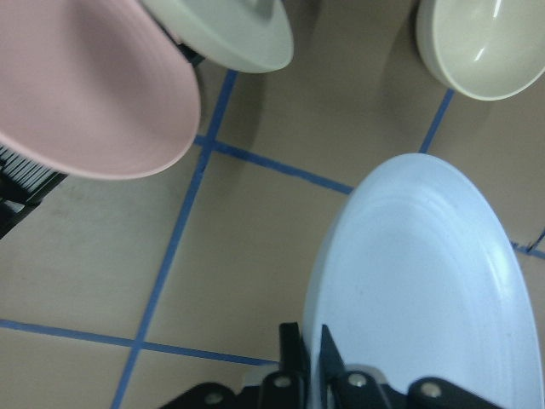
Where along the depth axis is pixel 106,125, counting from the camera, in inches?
It's 11.3 in away.

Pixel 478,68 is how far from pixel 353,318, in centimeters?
Looks like 34.4 cm.

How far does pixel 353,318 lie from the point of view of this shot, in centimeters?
Depth: 19.5 cm.

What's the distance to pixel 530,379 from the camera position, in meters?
It's roughly 0.228 m from the lens.

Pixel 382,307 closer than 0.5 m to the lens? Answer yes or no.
Yes

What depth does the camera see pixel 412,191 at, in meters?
About 0.215 m from the camera.

